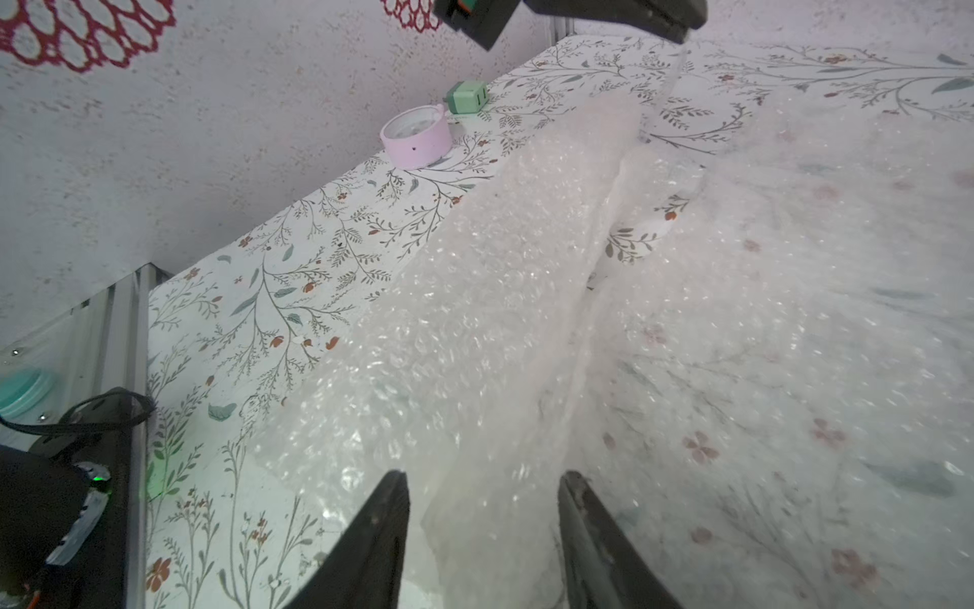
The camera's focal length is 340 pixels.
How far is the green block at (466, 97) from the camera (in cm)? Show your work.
Physical size: about 5.9 cm
Endpoints: (445, 100), (487, 95)
Size in the image = sqrt((487 - 445)^2 + (100 - 95)^2) = 42 px
Depth = focal length * physical size / size in the image = 340 * 5.9 / 42 = 47.8 cm
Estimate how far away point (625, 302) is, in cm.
22.8
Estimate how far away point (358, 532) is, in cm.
7.1
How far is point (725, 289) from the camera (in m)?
0.216
